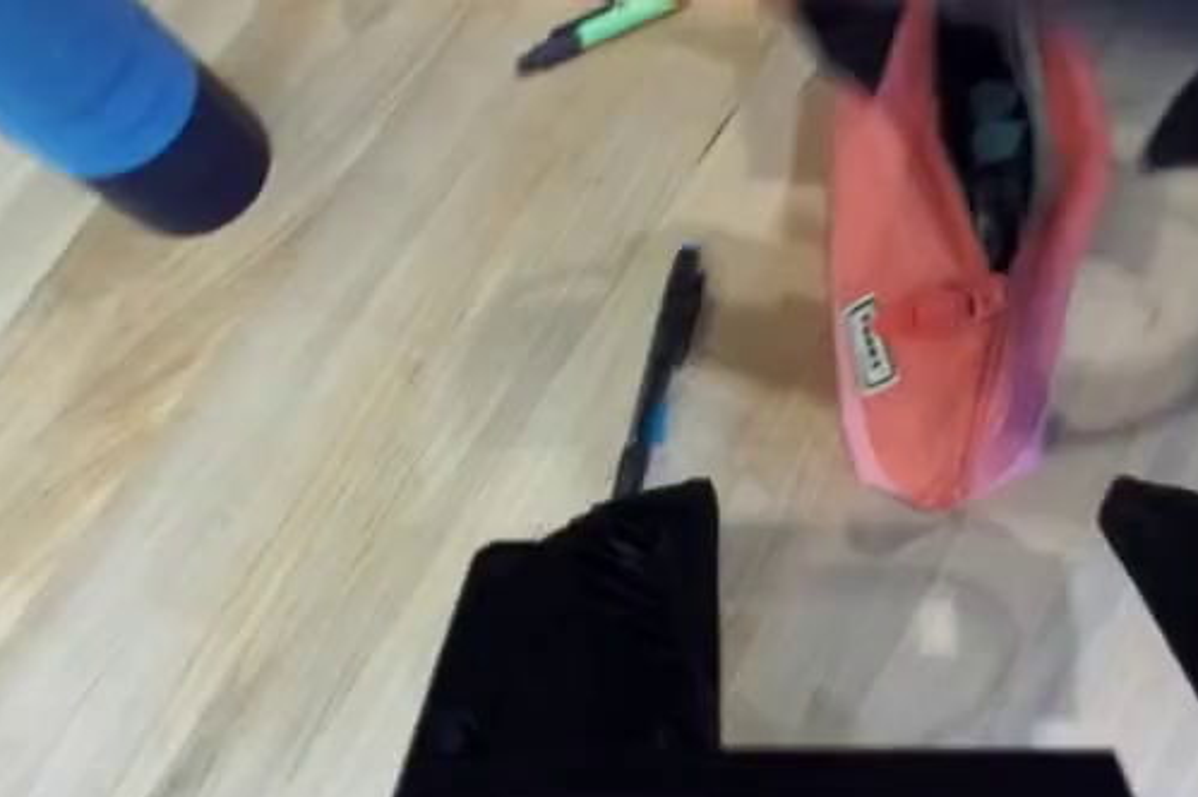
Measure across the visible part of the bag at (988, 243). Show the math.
Real size ≈ 9.7 cm
Endpoints: (830, 259), (1088, 233)
Apparent size = sqrt((1088 - 830)^2 + (259 - 233)^2) = 259 px
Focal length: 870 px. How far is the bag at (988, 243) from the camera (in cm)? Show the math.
Distance = focal length * real size / apparent size = 870 * 9.7 / 259 = 32.6 cm
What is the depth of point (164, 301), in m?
0.396
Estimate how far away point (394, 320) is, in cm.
39.1
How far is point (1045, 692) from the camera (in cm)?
35.3
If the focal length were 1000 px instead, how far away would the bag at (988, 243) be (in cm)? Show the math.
Distance = focal length * real size / apparent size = 1000 * 9.7 / 259 = 37.5 cm
